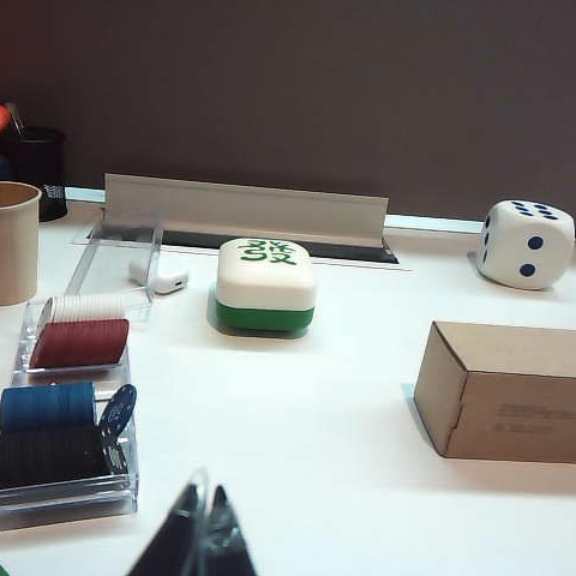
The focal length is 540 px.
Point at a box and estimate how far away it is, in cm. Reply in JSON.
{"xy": [505, 393], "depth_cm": 33.8}
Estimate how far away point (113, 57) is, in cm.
66.4
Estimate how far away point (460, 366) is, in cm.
33.9
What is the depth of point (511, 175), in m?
0.735
